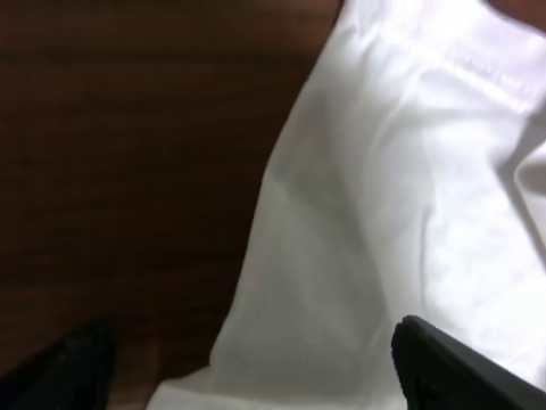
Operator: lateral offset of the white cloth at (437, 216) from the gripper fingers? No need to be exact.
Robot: 6 centimetres right
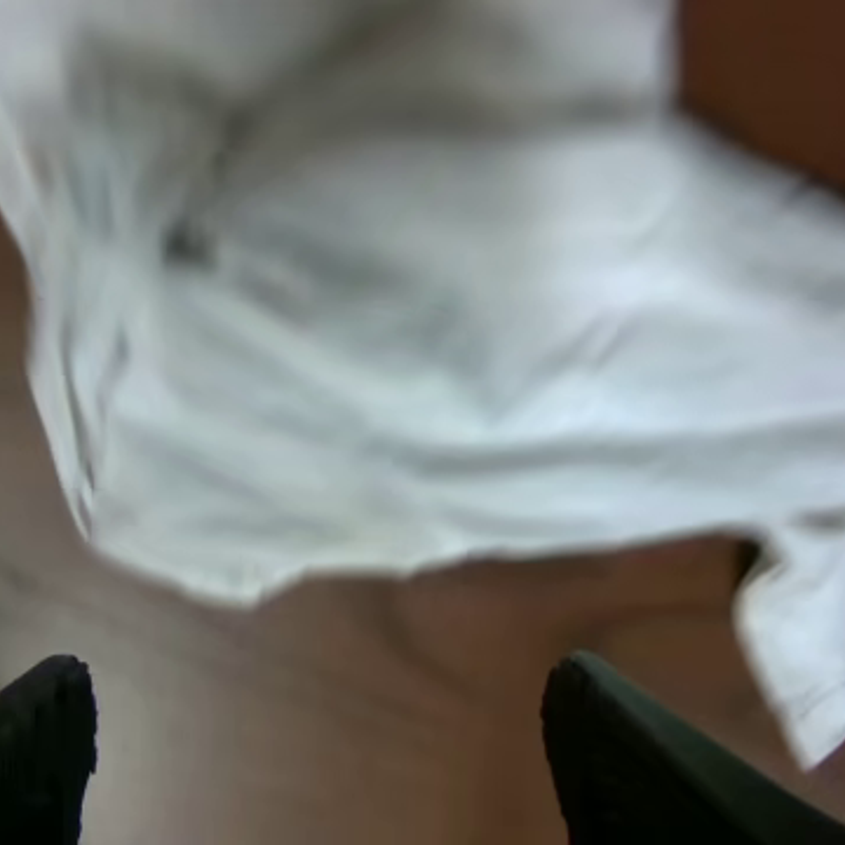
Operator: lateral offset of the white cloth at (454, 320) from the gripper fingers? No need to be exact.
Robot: 5 centimetres right
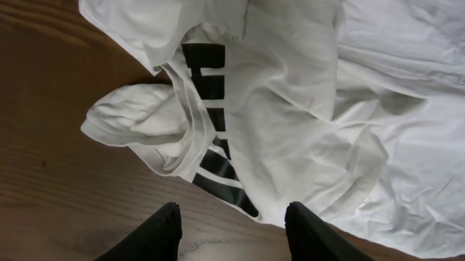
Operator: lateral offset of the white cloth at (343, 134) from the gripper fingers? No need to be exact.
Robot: 13 centimetres right
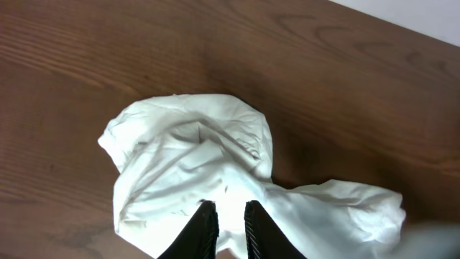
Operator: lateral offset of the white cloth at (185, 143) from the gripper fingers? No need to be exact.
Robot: 5 centimetres left
